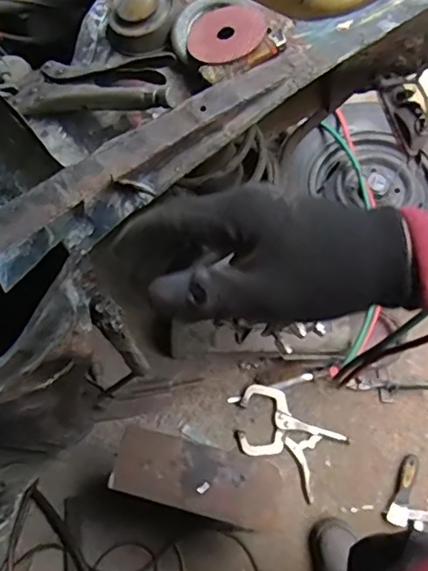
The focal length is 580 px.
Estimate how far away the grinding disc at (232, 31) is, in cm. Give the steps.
Edges: (186, 45), (268, 24)
True size ≈ 7.4 cm
Size in the image = √((268 − 186)² + (45 − 24)²) = 85 px
Depth = focal length × true size ÷ size in the image = 580 × 7.4 ÷ 85 = 50.5 cm
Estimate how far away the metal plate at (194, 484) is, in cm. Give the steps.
Edges: (116, 456), (280, 501)
True size ≈ 32.4 cm
Size in the image = √((280 − 116)² + (501 − 456)²) = 170 px
Depth = focal length × true size ÷ size in the image = 580 × 32.4 ÷ 170 = 110.5 cm
